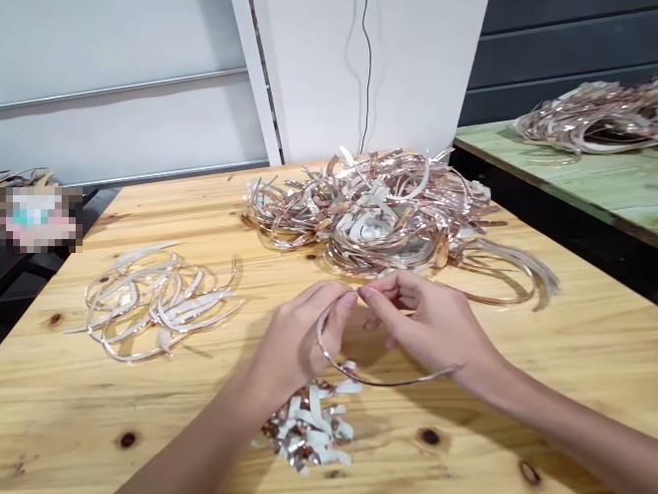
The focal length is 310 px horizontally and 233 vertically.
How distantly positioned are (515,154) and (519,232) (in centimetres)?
30.7

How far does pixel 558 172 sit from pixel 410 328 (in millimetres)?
578

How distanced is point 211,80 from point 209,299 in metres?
0.636

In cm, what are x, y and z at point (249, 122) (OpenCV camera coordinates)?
(-18.8, -40.2, 69.2)

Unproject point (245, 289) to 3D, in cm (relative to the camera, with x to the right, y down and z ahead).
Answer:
(-11.8, 8.0, 44.7)

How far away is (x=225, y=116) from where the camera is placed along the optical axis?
69.1cm

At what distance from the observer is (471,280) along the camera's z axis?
0.467 m

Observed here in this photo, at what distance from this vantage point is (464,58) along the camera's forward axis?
0.652 meters

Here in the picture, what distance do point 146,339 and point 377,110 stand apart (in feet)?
2.487

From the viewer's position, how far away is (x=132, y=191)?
70.2 cm

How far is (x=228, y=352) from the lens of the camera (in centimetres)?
37.8

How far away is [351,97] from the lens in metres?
0.681

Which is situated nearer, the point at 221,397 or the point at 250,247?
the point at 221,397

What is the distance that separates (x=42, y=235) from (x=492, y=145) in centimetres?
101.9

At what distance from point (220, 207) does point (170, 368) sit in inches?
15.85

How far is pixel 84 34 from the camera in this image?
49.3 centimetres

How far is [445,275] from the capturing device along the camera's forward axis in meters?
0.471

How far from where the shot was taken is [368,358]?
413 millimetres

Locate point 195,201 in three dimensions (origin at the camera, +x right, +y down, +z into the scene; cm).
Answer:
(-29.8, -13.3, 65.7)
